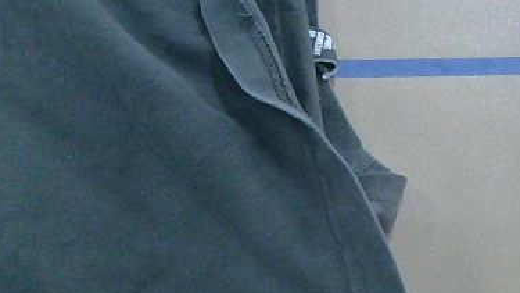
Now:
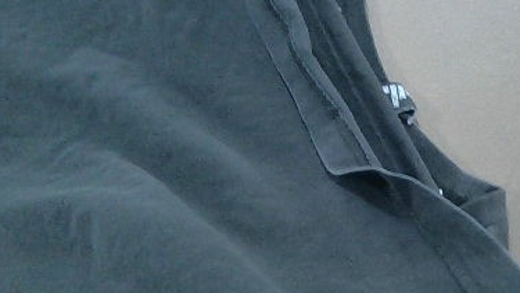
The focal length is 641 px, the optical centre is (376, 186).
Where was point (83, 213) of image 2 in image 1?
out of view
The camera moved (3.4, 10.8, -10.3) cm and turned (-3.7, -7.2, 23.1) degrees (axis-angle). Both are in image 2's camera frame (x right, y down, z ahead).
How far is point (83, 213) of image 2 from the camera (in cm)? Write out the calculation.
Same point in image 1: out of view, so can't triangulate
Depth ≈ 32.9 cm
